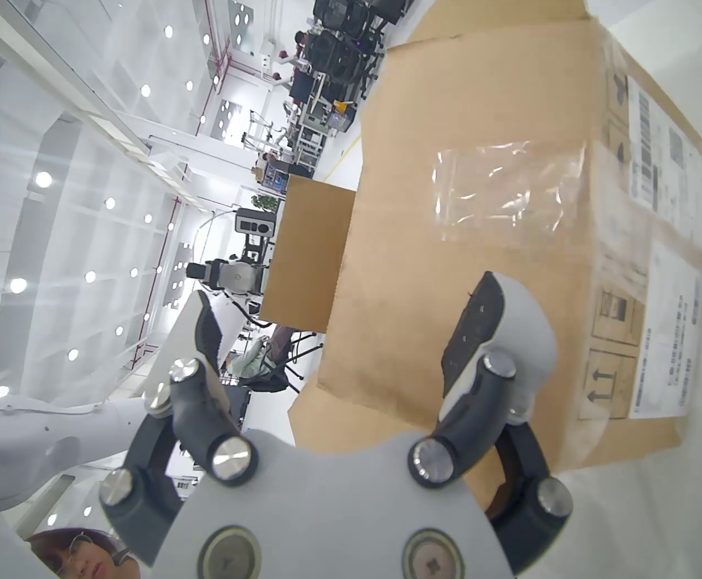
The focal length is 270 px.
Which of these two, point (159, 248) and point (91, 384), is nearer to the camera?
point (91, 384)

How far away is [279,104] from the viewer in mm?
5404

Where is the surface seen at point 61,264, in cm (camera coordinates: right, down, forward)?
(-478.5, -39.7, 388.4)

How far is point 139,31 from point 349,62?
13.683 ft

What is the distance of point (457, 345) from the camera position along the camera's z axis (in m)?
0.091

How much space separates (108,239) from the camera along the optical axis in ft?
15.973

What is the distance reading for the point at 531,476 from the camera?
0.226ft

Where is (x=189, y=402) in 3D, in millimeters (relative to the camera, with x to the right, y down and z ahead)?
(-43, 30, 69)

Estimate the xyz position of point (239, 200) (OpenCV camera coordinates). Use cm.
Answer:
(-277.8, -221.9, 627.0)

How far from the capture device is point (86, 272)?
445.4cm

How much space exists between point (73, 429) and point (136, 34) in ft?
22.406

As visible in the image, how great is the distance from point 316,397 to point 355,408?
106 mm

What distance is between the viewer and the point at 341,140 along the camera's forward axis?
403.5 centimetres

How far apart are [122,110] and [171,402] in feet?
22.388

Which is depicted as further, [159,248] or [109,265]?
[159,248]

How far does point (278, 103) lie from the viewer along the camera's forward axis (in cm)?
540.6

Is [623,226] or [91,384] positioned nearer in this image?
[623,226]

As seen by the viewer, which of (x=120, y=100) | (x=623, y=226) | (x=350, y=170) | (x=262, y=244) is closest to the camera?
(x=623, y=226)

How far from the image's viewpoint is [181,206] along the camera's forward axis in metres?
6.489

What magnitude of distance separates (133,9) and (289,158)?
140.41 inches

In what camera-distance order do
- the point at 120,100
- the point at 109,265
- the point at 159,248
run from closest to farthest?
the point at 120,100 → the point at 109,265 → the point at 159,248

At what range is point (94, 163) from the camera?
416.8 centimetres

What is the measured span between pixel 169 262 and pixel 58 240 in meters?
2.623
